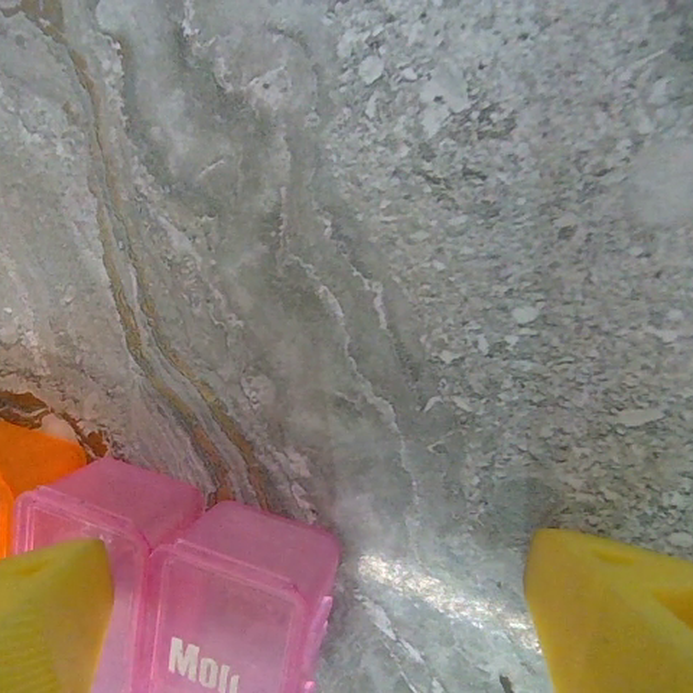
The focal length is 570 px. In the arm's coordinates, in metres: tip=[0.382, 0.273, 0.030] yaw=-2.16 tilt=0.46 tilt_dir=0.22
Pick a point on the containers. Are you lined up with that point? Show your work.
Containers: at (182, 579)
Spot straight below the gripper: (318, 560)
Error right in the picture ~ -0.021 m
Error up in the picture ~ -0.002 m
Picture right, in the arm's axes = (cos(yaw), sin(yaw)) = (cos(-2.16), sin(-2.16)) = (-0.556, -0.831)
Picture up, in the arm's axes = (-sin(yaw), cos(yaw)) = (0.831, -0.556)
Move = error right * picture right + error up * picture up = -0.021 * (-0.556, -0.831) + (-0.002) * (0.831, -0.556) = (0.010, 0.019) m
New position = tip + move = (0.382, 0.273) + (0.010, 0.019) = (0.392, 0.292) m
Length of the move = sqrt(0.010**2 + 0.019**2) = 0.021 m
Lined up (within 0.02 m)? 0.021 >= 0.02, so no
